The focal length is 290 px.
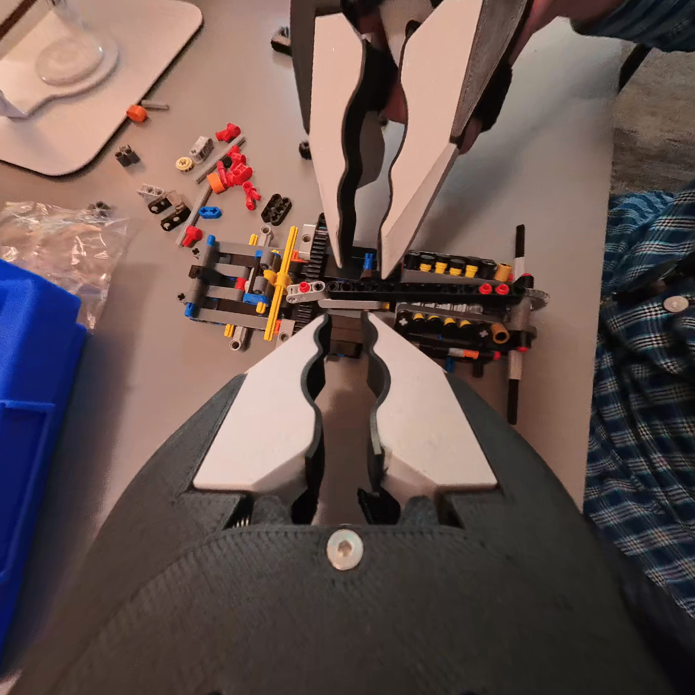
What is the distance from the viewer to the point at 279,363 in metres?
0.10

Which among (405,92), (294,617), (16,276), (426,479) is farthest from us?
(16,276)

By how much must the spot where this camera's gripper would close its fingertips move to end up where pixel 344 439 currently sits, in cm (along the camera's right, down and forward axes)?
(-0.2, 6.8, 1.4)

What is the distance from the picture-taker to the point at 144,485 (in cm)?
6.3

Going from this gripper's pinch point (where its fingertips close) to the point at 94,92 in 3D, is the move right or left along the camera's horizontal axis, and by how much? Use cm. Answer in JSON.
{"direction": "left", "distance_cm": 22.8}

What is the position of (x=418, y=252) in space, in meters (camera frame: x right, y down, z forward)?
(0.039, -0.053, 0.163)

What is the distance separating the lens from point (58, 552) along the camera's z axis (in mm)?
159

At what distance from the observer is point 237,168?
0.723 feet

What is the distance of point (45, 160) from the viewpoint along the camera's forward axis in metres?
0.24

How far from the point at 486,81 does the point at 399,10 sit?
52 mm

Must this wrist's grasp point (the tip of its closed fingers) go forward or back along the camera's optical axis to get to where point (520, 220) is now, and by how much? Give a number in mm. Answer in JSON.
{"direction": "forward", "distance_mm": 48}

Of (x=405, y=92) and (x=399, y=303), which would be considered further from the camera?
(x=399, y=303)

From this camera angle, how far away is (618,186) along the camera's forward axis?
1.08 metres

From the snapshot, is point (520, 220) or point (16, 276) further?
point (520, 220)

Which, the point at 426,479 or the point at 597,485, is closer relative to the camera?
the point at 426,479

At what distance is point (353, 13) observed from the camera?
122 mm

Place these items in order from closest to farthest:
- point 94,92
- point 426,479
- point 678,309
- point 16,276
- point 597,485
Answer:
1. point 426,479
2. point 16,276
3. point 678,309
4. point 597,485
5. point 94,92

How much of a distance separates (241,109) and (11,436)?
0.28 metres

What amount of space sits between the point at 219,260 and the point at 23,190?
0.639 feet

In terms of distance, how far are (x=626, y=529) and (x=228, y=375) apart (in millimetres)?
312

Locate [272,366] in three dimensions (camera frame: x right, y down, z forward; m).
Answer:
(-0.025, 0.006, 0.098)

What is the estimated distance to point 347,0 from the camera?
0.12m

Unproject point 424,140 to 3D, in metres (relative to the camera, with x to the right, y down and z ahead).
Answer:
(0.031, -0.084, 0.118)

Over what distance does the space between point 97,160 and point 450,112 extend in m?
0.29

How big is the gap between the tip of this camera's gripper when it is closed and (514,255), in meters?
0.13

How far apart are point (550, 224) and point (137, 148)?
32.6 cm

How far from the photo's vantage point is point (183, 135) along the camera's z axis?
24.5 cm
